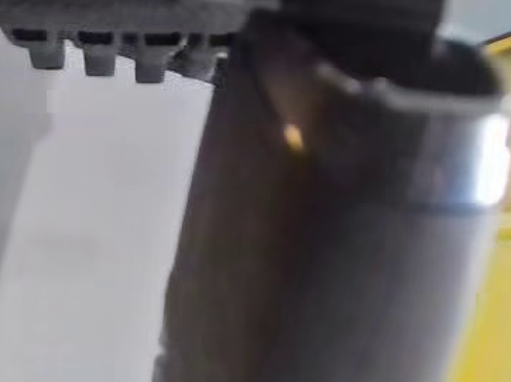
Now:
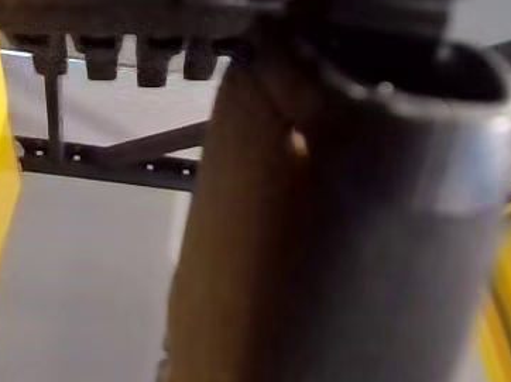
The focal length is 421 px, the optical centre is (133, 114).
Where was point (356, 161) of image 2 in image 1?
on the gripper
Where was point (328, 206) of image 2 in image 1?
on the gripper
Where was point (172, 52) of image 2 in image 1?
on the gripper
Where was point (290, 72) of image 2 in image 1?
on the gripper
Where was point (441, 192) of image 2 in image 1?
moved
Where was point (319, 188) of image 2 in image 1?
on the gripper
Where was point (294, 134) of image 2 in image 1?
on the gripper
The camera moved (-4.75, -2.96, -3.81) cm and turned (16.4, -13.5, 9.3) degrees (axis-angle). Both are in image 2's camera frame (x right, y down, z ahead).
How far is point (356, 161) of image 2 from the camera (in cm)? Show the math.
In image 1: it moves with the camera, so can't triangulate
Estimated depth ≈ 4.5 cm
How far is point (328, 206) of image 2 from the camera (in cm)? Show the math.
In image 1: it moves with the camera, so can't triangulate
Estimated depth ≈ 4.8 cm
